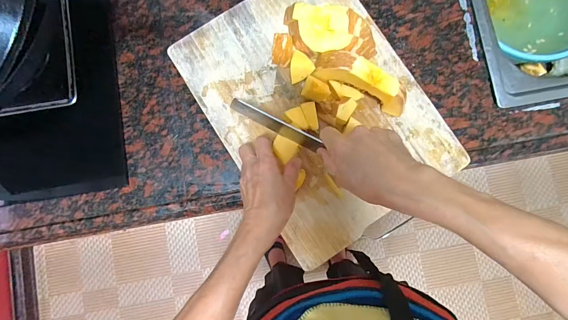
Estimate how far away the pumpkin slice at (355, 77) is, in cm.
42.5
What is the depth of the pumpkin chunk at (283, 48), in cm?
44.8
